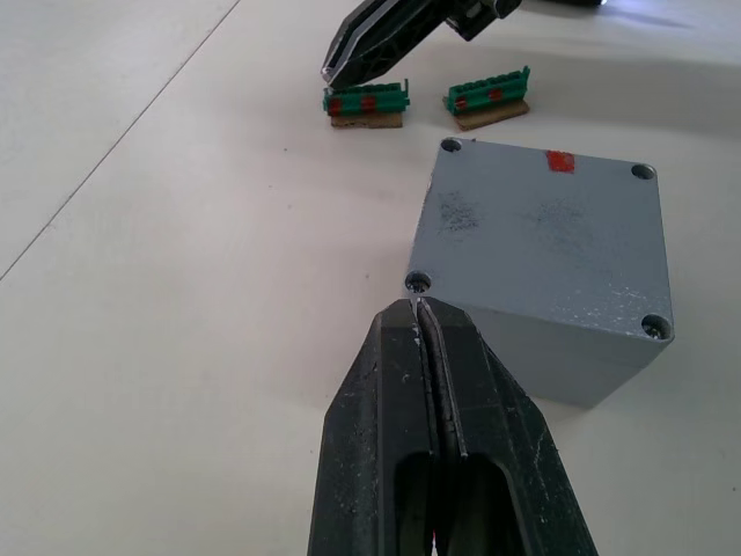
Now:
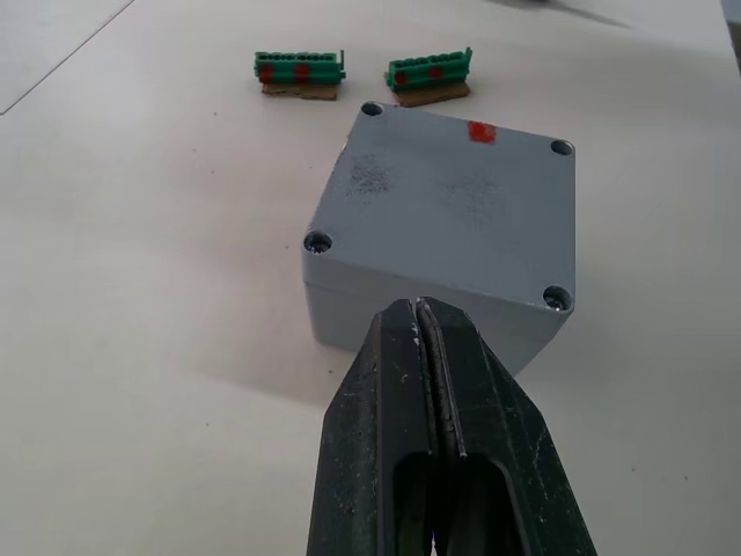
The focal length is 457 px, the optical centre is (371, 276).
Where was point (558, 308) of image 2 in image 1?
[656, 336]
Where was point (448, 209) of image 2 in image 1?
[537, 242]
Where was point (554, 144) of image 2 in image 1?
[634, 168]
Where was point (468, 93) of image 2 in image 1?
[527, 110]
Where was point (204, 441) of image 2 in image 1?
[311, 468]
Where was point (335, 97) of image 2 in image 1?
[400, 125]
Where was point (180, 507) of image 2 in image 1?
[296, 530]
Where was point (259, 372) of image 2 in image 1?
hidden
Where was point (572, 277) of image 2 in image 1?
[669, 305]
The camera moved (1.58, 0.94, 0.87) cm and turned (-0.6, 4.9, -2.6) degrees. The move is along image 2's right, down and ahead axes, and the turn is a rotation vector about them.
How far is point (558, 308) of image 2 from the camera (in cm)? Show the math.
In image 1: (656, 336)
Lens distortion: small
Without the rotation = (656, 336) rotated by (0.6, -4.9, 2.6) degrees = (601, 340)
Parallax in x = 601 - 558 = 43 px
Pixels from centre = 601 - 371 = 230 px
Depth = (focal length * move right - pixels from centre * move ahead) / parallax = (457 * 1.58 - 230 * 0.87) / 43 = (722.06 - 200.1) / 43 = 521.96 / 43 = 12.1 cm
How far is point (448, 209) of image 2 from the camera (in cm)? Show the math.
In image 1: (537, 242)
Lens distortion: small
Without the rotation = (537, 242) rotated by (0.6, -4.9, 2.6) degrees = (496, 245)
Parallax in x = 496 - 448 = 48 px
Pixels from centre = 496 - 371 = 125 px
Depth = (focal length * move right - pixels from centre * move ahead) / parallax = (457 * 1.58 - 125 * 0.87) / 48 = (722.06 - 108.75) / 48 = 613.31 / 48 = 12.8 cm
